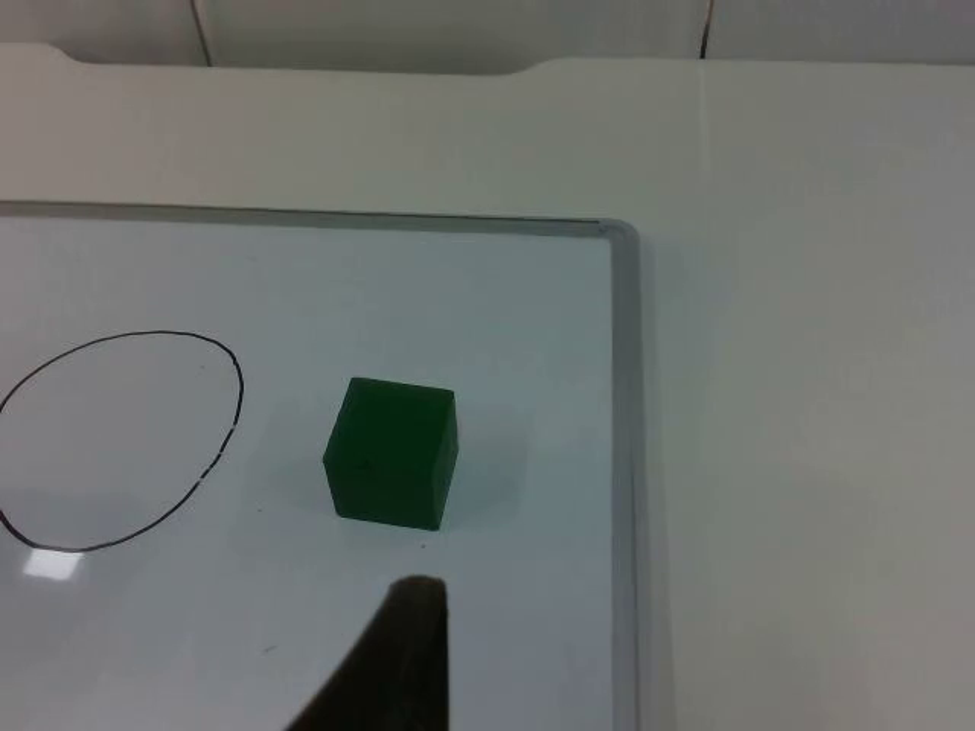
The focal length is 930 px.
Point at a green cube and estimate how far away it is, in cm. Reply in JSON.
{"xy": [392, 451], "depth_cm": 39.9}
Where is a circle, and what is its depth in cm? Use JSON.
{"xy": [121, 439], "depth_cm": 47.4}
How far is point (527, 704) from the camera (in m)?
0.375
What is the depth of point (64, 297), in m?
0.546
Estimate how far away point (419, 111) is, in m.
0.673
